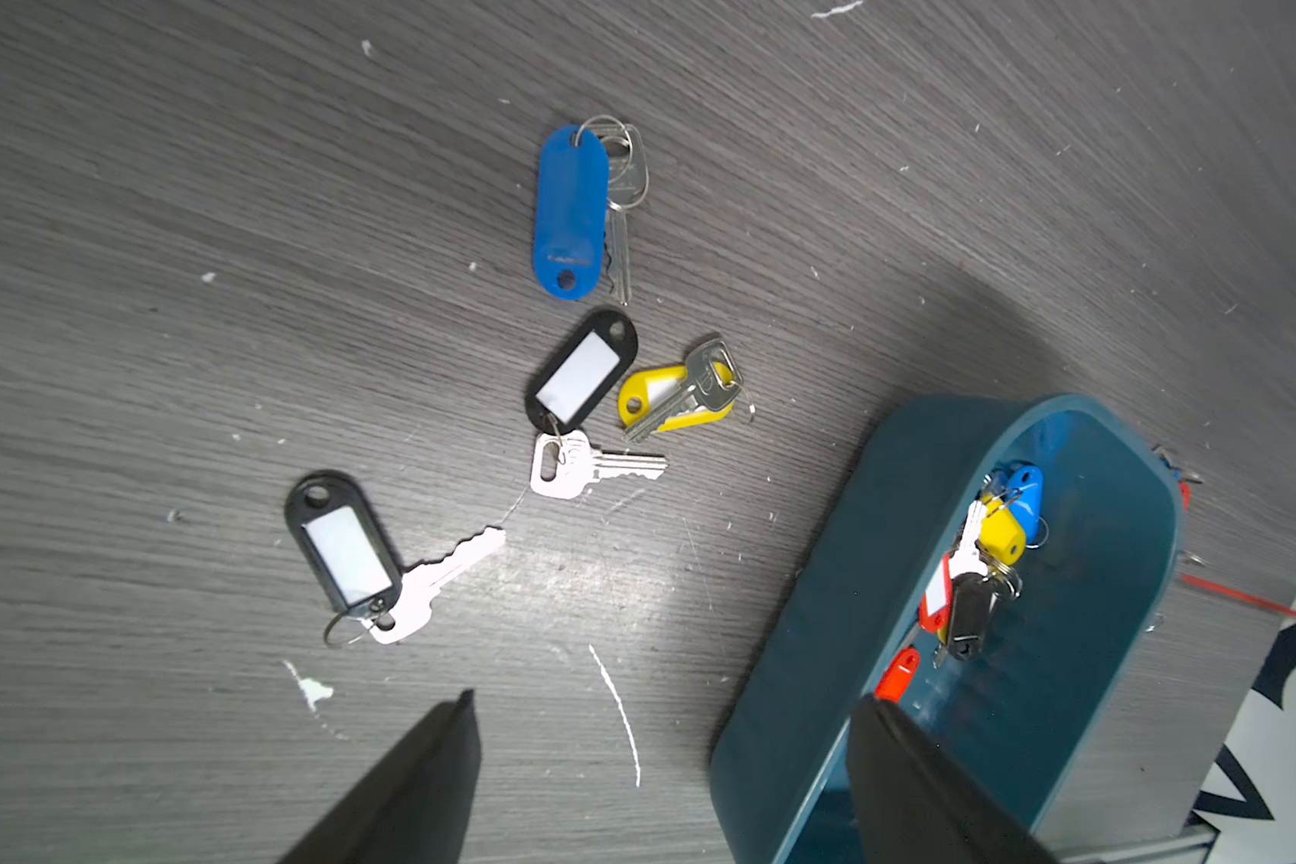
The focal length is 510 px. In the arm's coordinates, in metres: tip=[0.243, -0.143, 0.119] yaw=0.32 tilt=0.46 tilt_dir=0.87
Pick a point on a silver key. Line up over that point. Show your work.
Silver key: at (581, 467)
Going straight down, the gripper lands at: (539, 523)
Error right in the image ≈ 0.017 m
Error up in the image ≈ 0.019 m
Image right, in the arm's axes = (cos(yaw), sin(yaw)) = (cos(0.32), sin(0.32)) = (0.949, 0.315)
Image up, in the arm's axes = (-sin(yaw), cos(yaw)) = (-0.315, 0.949)
Move = error right × image right + error up × image up = 0.017 × (0.949, 0.315) + 0.019 × (-0.315, 0.949) = (0.010, 0.023) m
Goal = tip + move = (0.243, -0.143) + (0.010, 0.023) = (0.253, -0.120) m
Length of the move = √(0.010² + 0.023²) = 0.025 m
Lined up already (within 0.02 m)? 0.025 ≥ 0.02, so no
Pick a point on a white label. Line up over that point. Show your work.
White label: at (591, 361)
Going straight down, the gripper lands at: (539, 523)
Error right in the image ≈ 0.020 m
Error up in the image ≈ 0.055 m
Image right, in the arm's axes = (cos(yaw), sin(yaw)) = (cos(0.32), sin(0.32)) = (0.949, 0.315)
Image up, in the arm's axes = (-sin(yaw), cos(yaw)) = (-0.315, 0.949)
Move = error right × image right + error up × image up = 0.020 × (0.949, 0.315) + 0.055 × (-0.315, 0.949) = (0.002, 0.058) m
Goal = tip + move = (0.243, -0.143) + (0.002, 0.058) = (0.245, -0.085) m
Length of the move = √(0.002² + 0.058²) = 0.058 m
Lined up already (within 0.02 m)? 0.058 ≥ 0.02, so no
